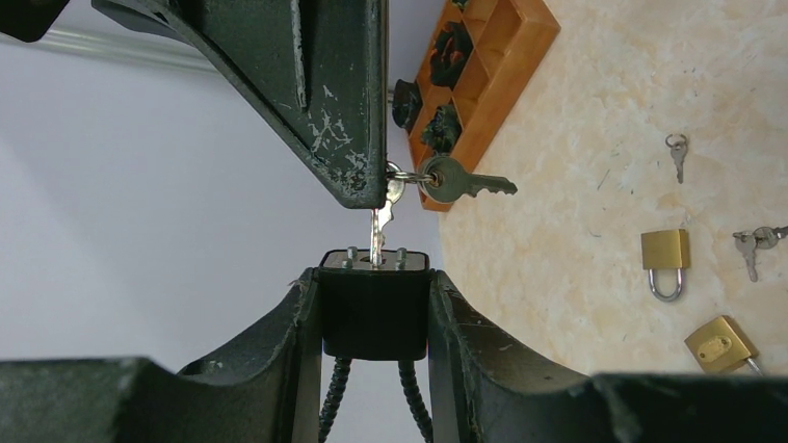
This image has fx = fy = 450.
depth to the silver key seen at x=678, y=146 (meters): 0.366
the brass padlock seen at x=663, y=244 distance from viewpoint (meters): 0.361
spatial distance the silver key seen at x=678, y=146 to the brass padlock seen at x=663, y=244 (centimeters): 8.3
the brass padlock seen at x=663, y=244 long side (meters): 0.057
